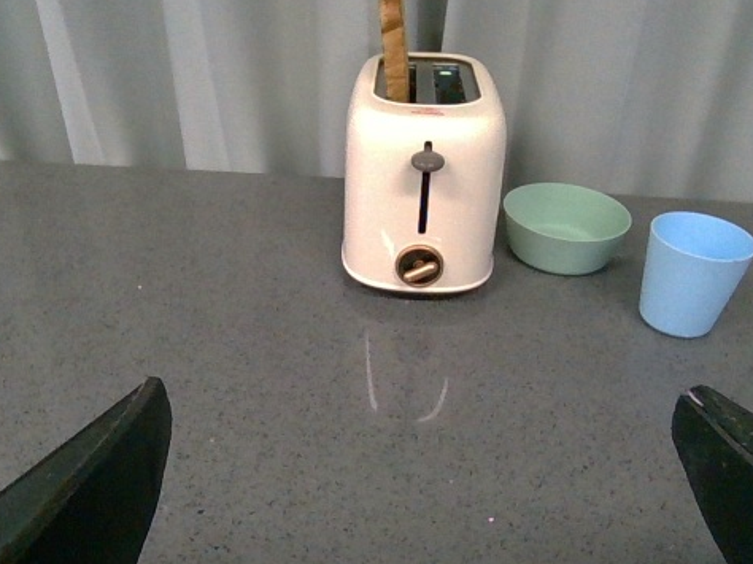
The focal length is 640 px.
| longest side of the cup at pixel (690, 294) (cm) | 10.5 |
